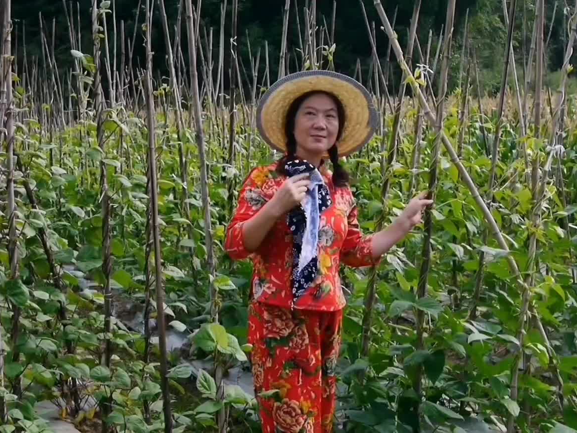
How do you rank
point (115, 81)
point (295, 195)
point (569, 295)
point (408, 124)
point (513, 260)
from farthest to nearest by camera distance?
1. point (408, 124)
2. point (115, 81)
3. point (569, 295)
4. point (513, 260)
5. point (295, 195)

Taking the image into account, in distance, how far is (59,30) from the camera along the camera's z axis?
17525mm

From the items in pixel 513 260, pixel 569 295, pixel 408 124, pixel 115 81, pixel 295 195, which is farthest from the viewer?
pixel 408 124

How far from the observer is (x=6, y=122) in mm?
2032

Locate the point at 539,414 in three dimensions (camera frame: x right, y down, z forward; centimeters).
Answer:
(86, 68, 276)

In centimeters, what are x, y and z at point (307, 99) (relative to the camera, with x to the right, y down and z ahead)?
(5, -30, 201)

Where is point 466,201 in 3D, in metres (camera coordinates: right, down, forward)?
(0.59, -0.05, 2.66)

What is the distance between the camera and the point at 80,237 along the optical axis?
391cm

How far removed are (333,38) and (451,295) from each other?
4.98 feet

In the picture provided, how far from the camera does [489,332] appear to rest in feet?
7.10

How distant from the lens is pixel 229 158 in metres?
3.11

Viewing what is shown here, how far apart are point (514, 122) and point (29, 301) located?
4200mm

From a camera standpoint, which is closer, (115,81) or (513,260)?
(513,260)

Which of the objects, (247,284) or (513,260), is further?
(247,284)

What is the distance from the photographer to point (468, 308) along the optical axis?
2.76 meters

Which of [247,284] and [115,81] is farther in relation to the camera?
[115,81]

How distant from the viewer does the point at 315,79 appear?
1992 millimetres

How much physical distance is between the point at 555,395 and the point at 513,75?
1.30m

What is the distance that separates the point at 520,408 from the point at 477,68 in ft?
9.17

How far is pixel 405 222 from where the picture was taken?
2.02 meters

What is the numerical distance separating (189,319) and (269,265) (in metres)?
1.15

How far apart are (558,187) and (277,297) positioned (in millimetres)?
1749

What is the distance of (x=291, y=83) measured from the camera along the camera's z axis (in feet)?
6.52
